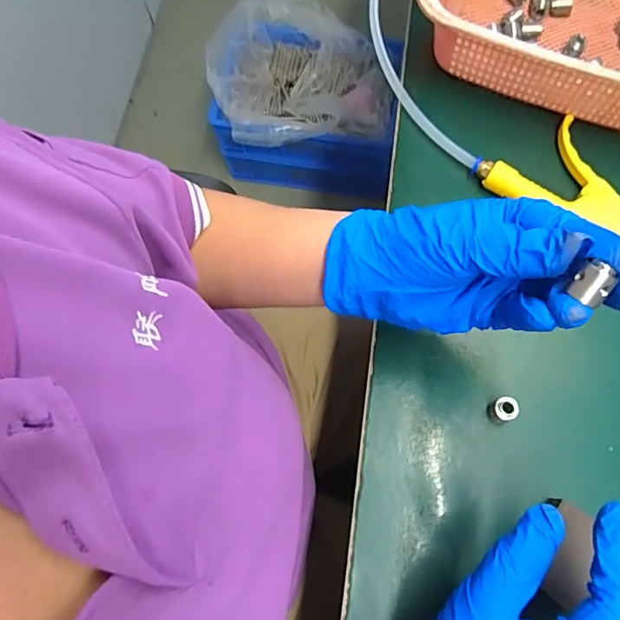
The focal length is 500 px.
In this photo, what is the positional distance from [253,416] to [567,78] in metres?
0.339

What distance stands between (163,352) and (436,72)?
0.349m

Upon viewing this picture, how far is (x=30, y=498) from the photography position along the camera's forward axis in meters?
0.188

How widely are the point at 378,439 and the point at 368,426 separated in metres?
0.011

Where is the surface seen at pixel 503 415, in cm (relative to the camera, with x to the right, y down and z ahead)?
(12.9, 7.0, 32.3)

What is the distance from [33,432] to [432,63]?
16.30 inches

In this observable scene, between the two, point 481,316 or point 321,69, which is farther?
point 321,69

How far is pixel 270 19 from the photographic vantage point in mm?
1188

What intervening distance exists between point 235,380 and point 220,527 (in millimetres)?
74

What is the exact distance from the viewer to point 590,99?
1.248 feet

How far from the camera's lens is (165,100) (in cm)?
147.3

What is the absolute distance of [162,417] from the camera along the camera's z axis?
0.782 feet

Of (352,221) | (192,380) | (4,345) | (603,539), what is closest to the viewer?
(4,345)

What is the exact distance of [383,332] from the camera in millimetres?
355

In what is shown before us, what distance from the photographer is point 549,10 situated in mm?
450

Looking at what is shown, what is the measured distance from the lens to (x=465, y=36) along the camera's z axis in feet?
1.228

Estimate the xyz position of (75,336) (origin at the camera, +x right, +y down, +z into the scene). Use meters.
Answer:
(-0.096, 0.011, 0.216)

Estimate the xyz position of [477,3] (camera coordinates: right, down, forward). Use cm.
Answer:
(16.1, -29.1, 46.8)

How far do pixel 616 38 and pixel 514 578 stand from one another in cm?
48.0

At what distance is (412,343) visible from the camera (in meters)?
0.352

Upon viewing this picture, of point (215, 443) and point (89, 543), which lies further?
point (215, 443)

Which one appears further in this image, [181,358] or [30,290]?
[181,358]

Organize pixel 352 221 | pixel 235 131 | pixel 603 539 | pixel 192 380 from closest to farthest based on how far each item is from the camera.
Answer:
pixel 603 539, pixel 192 380, pixel 352 221, pixel 235 131
